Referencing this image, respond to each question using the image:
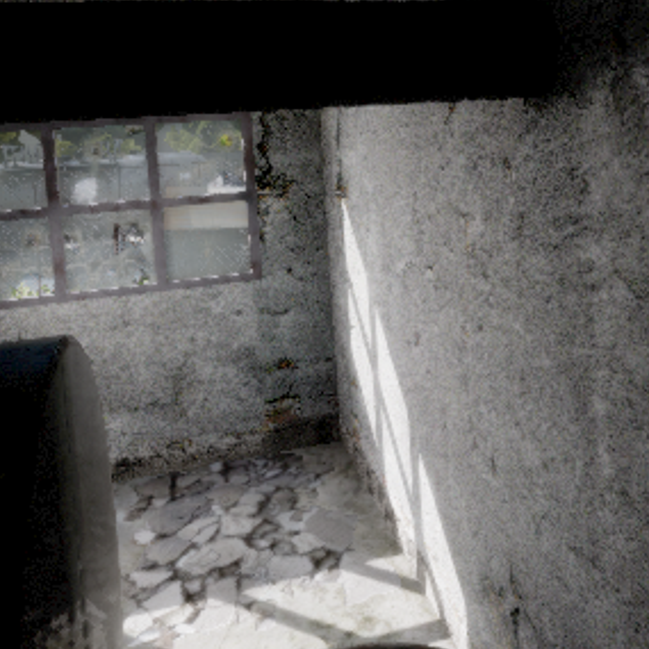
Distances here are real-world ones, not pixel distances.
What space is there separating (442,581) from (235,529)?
2.94 meters

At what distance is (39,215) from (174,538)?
14.7 feet

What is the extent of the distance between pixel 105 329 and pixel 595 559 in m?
7.81

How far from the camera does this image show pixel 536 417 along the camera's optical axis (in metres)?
4.84

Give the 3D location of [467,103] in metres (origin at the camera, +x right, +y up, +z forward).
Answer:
(1.07, 1.64, 5.10)

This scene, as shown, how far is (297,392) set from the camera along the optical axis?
11403 millimetres

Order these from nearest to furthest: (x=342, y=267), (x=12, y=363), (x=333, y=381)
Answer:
(x=12, y=363), (x=342, y=267), (x=333, y=381)

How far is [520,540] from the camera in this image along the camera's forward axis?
542cm

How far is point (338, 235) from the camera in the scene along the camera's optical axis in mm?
10165

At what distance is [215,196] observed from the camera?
10.5 metres

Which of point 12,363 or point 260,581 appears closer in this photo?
point 12,363

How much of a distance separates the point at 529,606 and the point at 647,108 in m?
3.70

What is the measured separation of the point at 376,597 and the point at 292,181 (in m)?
5.49

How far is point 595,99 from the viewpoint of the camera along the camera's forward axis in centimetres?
351

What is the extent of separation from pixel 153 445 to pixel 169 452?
0.81 feet

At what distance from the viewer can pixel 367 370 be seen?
30.8ft

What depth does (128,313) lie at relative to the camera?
34.8ft

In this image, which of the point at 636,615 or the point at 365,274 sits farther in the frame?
the point at 365,274

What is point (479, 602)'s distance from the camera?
647cm

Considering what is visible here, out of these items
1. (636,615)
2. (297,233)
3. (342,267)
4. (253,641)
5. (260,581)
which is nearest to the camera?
(636,615)

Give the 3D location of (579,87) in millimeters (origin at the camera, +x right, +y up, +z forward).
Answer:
(1372, 1268, 3629)

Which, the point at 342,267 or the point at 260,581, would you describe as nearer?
the point at 260,581

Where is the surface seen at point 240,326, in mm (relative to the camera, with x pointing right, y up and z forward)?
(-1172, 73, 10975)
